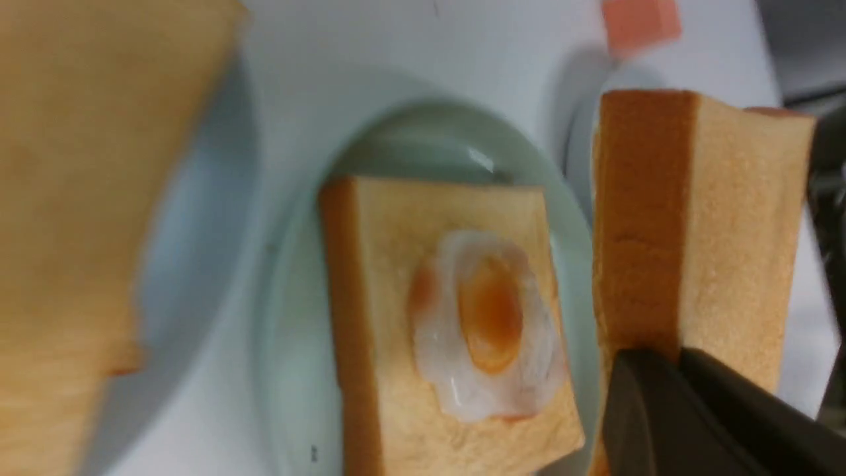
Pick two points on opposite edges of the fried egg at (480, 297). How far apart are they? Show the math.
True size ≈ 6.7 cm
Endpoints: (470, 231), (498, 416)
Size in pixels = √((498 - 470)² + (416 - 231)²) = 187 px
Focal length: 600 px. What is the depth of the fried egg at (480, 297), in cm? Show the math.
Distance = focal length · true size / size in pixels = 600 · 6.7 / 187 = 21.5 cm
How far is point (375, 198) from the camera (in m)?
0.185
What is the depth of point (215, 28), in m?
0.137
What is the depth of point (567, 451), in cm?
23.8
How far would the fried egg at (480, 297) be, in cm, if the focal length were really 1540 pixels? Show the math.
Distance = focal length · true size / size in pixels = 1540 · 6.7 / 187 = 55.2 cm
